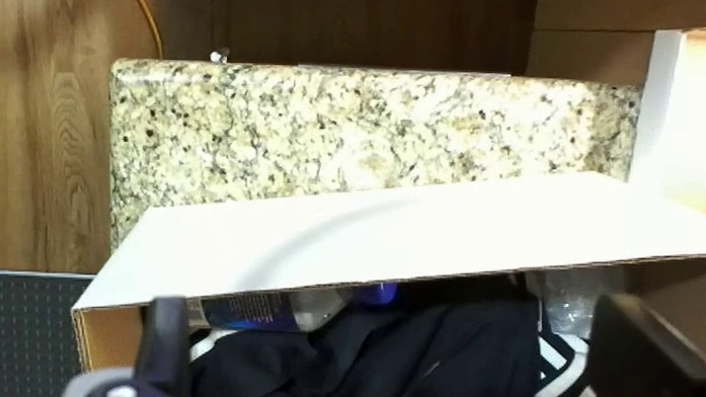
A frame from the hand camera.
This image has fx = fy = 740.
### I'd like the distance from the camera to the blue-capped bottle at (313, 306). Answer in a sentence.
The photo places the blue-capped bottle at (313, 306) at a depth of 49.1 cm.

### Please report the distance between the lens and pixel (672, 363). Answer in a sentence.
The range from the camera to pixel (672, 363) is 13.8 cm.

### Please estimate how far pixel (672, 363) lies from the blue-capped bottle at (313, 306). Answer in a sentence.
In the real scene, pixel (672, 363) and the blue-capped bottle at (313, 306) are separated by 36.5 cm, point to point.

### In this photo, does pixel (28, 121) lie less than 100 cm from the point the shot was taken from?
no

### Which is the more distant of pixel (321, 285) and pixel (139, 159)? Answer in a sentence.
Comparing pixel (321, 285) with pixel (139, 159), the object at greater depth is pixel (139, 159).

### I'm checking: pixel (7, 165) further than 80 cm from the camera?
yes

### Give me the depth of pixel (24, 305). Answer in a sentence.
The distance between the lens and pixel (24, 305) is 151.9 cm.

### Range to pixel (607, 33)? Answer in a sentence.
Looking through the camera, pixel (607, 33) is about 107.3 cm away.

